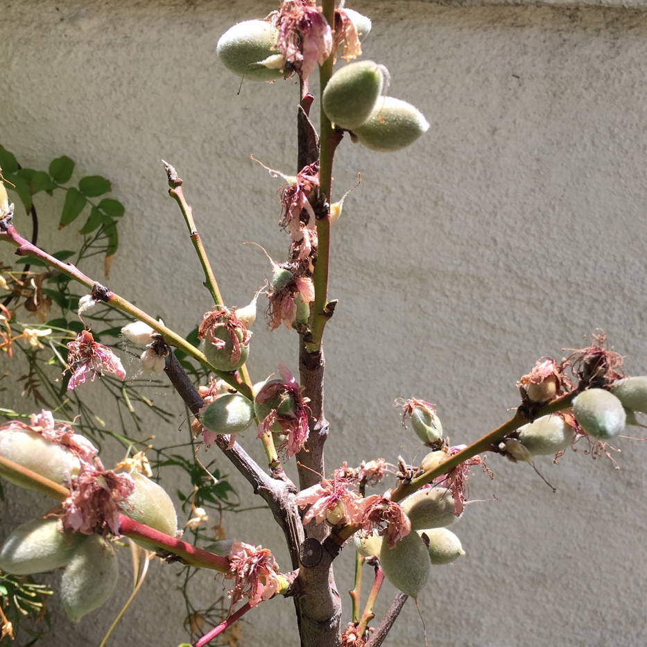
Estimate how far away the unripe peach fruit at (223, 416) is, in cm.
40.4
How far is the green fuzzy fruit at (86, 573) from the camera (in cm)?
31.0
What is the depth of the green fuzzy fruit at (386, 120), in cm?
32.3
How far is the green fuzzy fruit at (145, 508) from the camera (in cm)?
35.4
